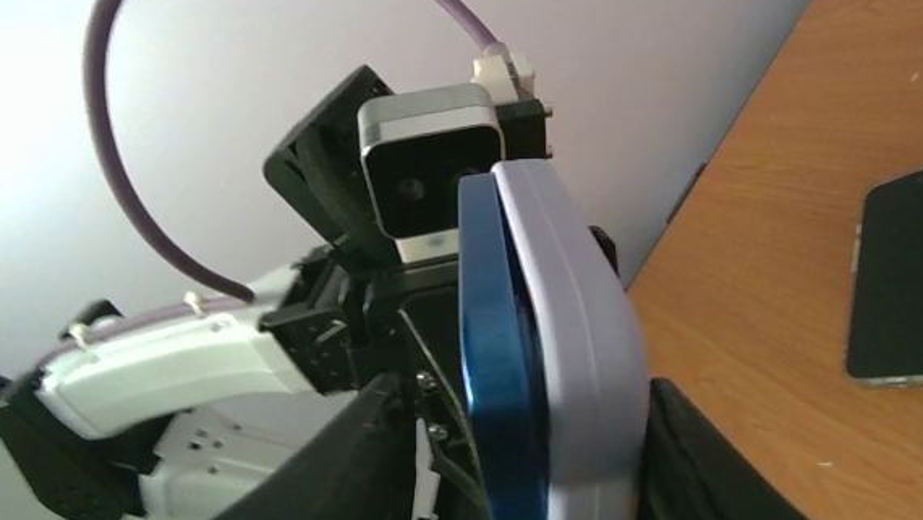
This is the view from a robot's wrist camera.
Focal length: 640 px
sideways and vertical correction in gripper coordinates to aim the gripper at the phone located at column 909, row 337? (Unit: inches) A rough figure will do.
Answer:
9 inches right, 7 inches down
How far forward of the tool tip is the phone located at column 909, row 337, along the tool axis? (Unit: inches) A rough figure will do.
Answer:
8 inches
